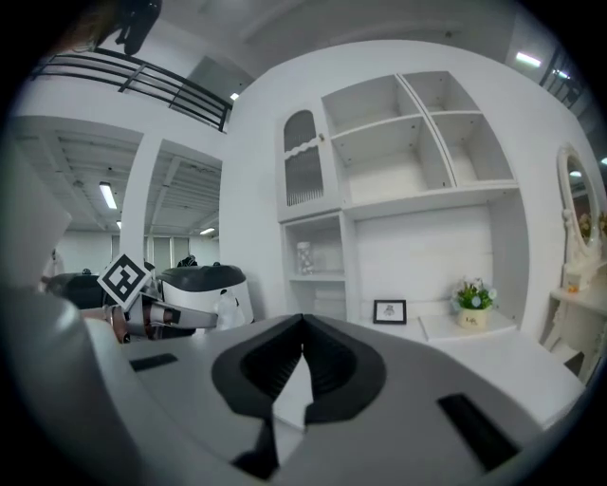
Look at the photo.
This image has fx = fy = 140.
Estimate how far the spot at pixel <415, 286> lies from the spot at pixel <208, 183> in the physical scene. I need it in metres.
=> 3.15 m
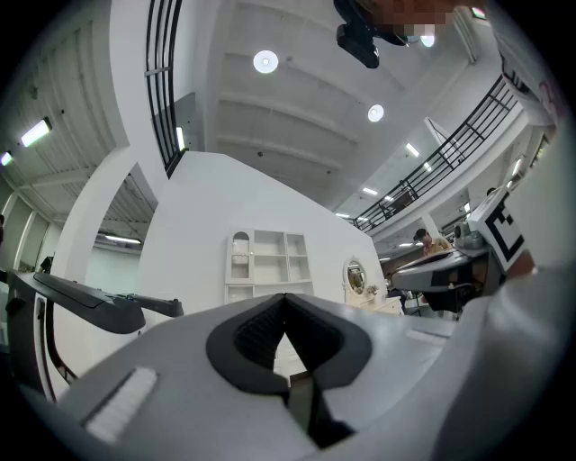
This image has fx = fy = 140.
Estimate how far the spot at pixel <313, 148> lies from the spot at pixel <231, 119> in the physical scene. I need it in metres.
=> 3.04 m
